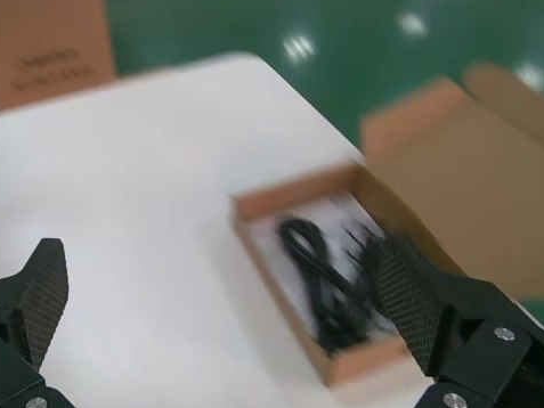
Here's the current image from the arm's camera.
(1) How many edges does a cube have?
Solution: Twelve
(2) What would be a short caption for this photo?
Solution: Gripper over an open box of cables
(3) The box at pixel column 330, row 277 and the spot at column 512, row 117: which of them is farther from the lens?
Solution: The spot at column 512, row 117.
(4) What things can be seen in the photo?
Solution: A white table, an open cardboard box with black cable in it, part of another cardboard box, a shiny green floor and two black gripper fingers.
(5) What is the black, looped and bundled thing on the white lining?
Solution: It looks like a bundle of black cable.
